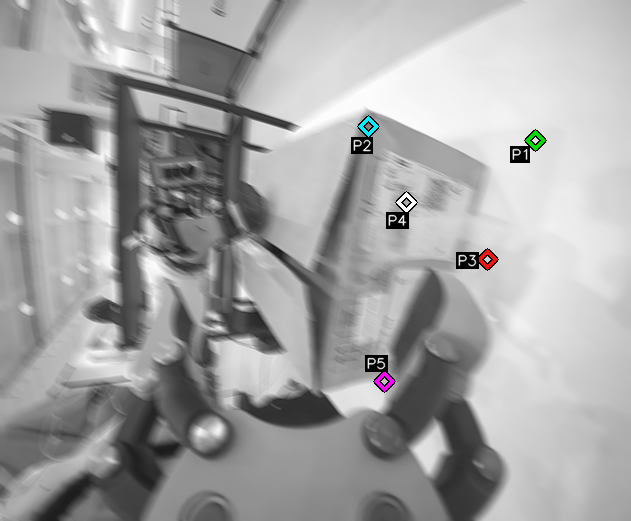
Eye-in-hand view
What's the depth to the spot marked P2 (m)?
0.167 m.
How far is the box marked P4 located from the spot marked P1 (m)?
0.142 m.
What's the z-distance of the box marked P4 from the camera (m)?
0.204 m.
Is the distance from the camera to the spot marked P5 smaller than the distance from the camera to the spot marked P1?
No.
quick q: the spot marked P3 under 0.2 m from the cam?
No.
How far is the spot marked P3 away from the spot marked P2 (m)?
0.192 m.
